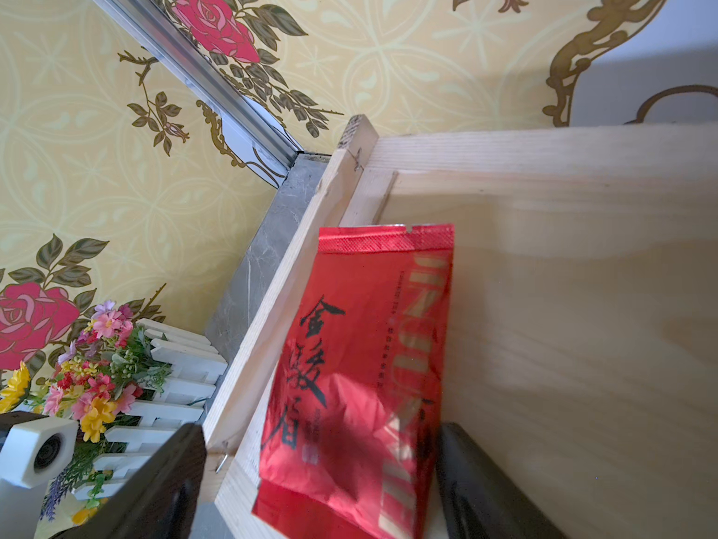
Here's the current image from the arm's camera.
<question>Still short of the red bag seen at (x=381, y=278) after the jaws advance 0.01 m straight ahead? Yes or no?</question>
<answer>Yes.</answer>
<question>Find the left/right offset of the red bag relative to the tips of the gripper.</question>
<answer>0.021 m right.</answer>
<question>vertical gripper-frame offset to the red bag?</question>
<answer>0.037 m up.</answer>
